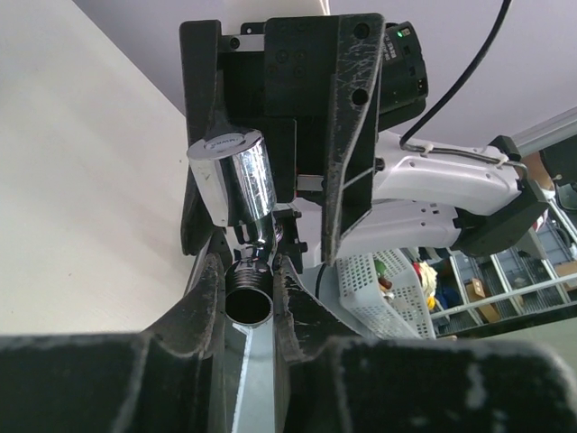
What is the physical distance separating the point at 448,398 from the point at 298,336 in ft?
0.15

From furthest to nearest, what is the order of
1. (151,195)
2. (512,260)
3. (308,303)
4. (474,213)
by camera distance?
1. (512,260)
2. (151,195)
3. (474,213)
4. (308,303)

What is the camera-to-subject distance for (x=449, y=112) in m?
0.71

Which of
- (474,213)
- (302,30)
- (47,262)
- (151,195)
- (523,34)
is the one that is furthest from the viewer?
(523,34)

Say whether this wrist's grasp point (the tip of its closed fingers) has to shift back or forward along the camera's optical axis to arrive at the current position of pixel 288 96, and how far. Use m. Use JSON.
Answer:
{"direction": "forward", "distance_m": 0.061}

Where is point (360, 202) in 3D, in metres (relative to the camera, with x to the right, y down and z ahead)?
(0.039, -0.008, 0.219)

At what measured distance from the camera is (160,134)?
23.48 inches

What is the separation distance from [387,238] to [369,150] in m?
0.28

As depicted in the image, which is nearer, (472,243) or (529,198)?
(529,198)

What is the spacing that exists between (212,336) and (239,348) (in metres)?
0.49

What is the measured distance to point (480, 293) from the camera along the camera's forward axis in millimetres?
4158

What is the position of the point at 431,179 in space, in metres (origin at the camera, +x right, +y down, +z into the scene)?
(0.137, -0.035, 0.385)

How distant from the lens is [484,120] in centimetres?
71.9

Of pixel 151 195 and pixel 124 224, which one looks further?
pixel 151 195

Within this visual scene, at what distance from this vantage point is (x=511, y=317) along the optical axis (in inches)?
156.51

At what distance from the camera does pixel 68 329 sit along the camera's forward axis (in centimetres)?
35.5

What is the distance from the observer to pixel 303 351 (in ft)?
0.13

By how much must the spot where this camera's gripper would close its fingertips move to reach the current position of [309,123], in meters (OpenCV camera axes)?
(0.025, -0.071, 0.073)

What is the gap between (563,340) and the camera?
3.73 meters

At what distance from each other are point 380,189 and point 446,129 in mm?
443

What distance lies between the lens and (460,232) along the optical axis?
465mm

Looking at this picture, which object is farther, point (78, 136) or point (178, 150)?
point (178, 150)

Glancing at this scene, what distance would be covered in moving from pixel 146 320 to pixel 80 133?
0.24m

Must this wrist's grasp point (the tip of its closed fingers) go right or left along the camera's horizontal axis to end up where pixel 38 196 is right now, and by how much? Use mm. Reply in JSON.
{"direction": "left", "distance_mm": 248}

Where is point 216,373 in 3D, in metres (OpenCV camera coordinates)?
(-0.013, 0.029, 0.070)

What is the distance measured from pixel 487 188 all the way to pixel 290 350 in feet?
1.32

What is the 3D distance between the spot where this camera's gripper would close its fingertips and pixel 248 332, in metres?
0.45
